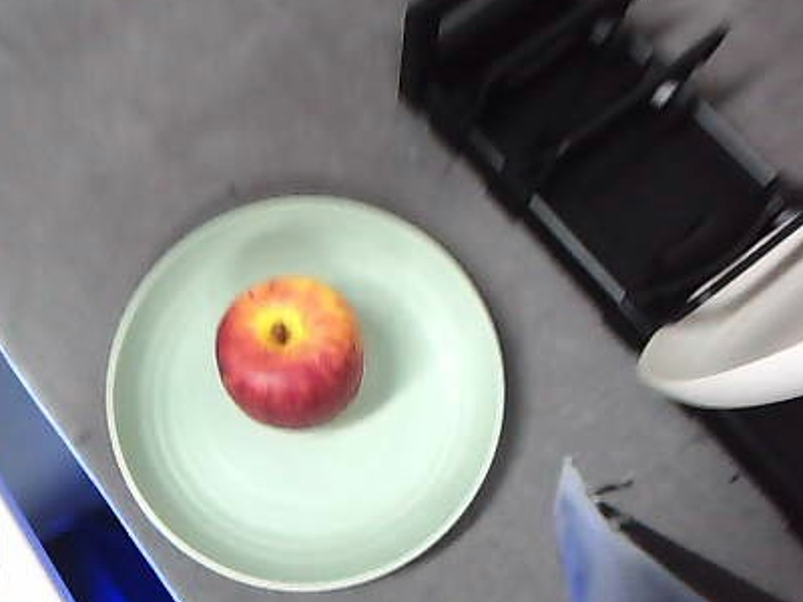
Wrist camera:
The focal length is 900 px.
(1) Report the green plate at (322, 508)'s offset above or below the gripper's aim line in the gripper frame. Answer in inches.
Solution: Down: 6.8 in.
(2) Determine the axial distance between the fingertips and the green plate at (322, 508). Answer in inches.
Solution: 10.9 in.
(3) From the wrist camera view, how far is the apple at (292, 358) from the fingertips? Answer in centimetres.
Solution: 27.7 cm.
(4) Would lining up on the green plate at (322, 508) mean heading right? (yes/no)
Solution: Yes.
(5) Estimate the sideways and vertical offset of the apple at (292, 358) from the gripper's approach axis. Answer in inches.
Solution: Right: 0.2 in; down: 3.4 in.
